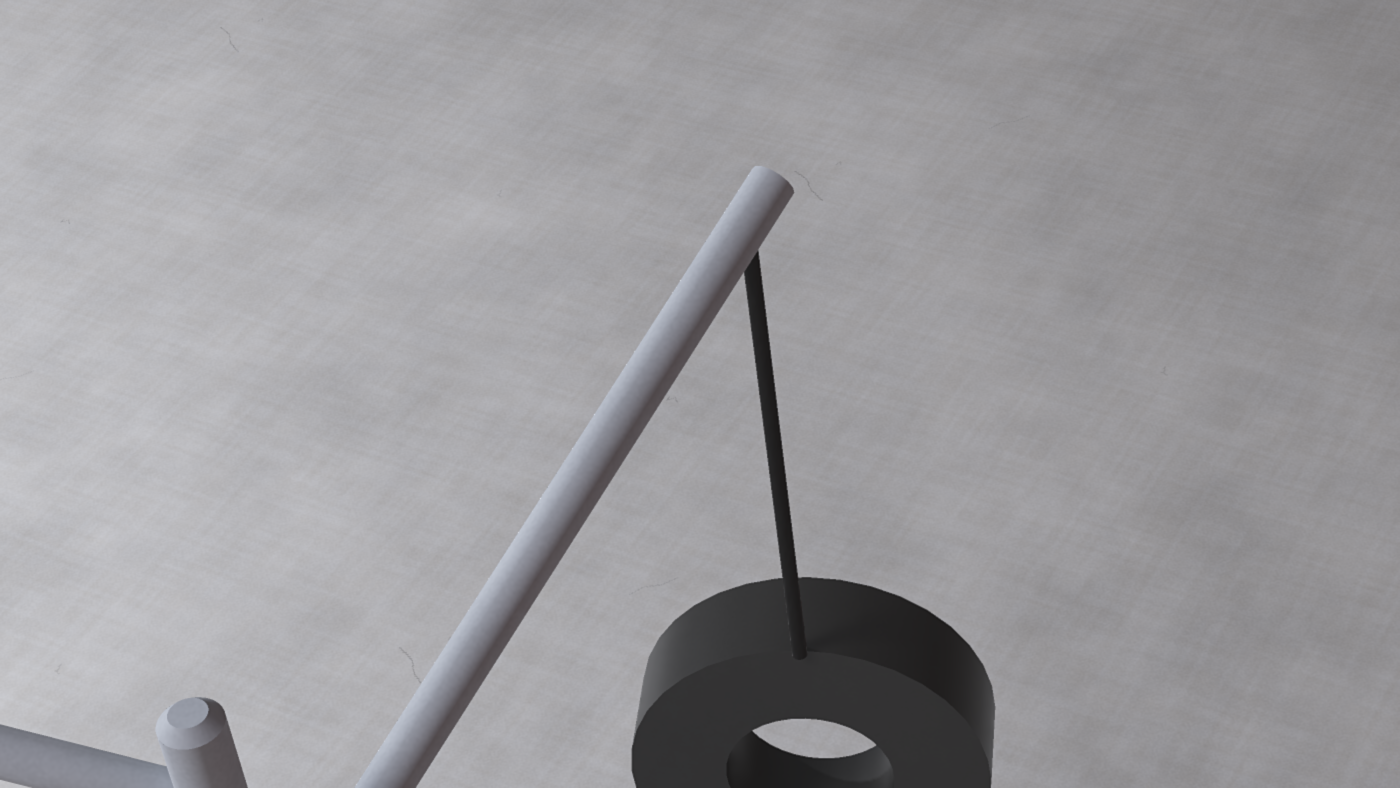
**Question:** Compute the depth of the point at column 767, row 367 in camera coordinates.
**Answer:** 51.5 centimetres

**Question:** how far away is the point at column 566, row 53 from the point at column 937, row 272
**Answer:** 19.5 centimetres

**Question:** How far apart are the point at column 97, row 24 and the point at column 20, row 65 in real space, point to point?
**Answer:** 3.5 centimetres

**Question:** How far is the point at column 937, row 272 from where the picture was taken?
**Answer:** 101.6 centimetres

